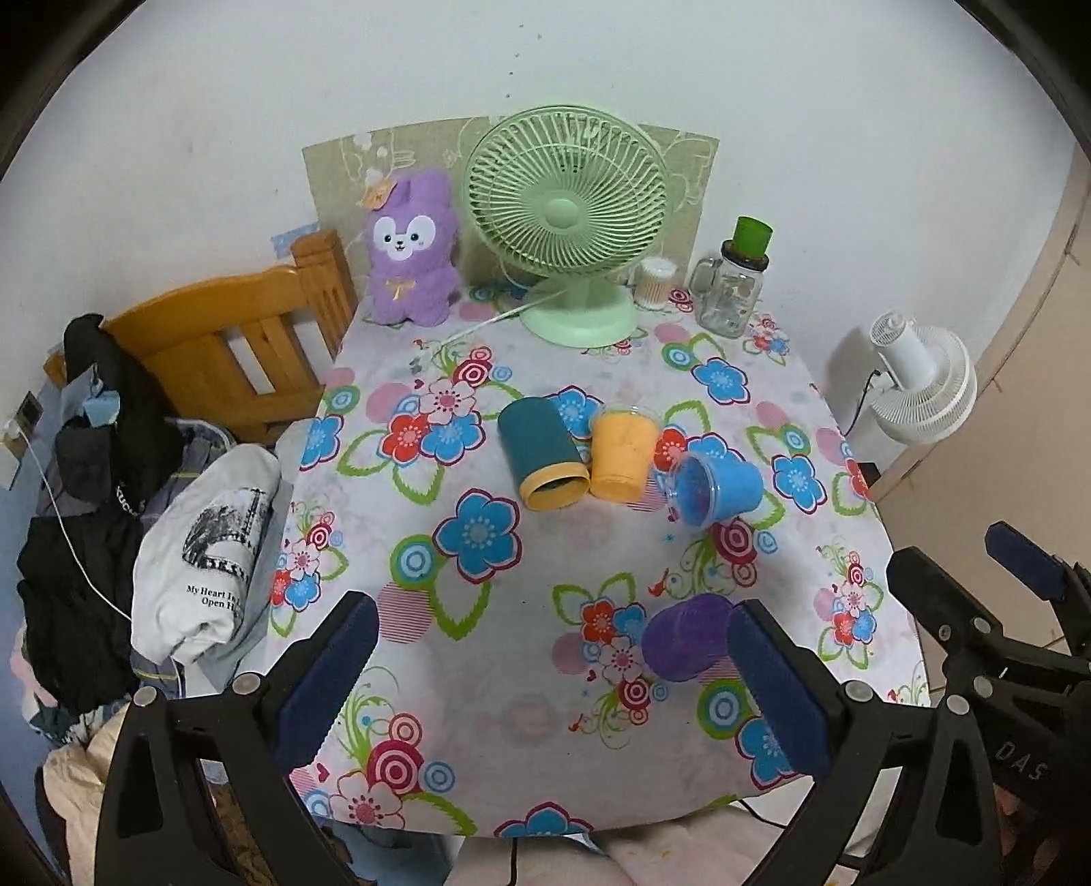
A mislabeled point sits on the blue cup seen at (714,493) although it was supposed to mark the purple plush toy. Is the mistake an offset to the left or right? right
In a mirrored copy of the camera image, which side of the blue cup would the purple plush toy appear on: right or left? right
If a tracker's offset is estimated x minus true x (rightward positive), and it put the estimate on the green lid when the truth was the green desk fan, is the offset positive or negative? positive
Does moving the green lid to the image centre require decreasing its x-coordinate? yes
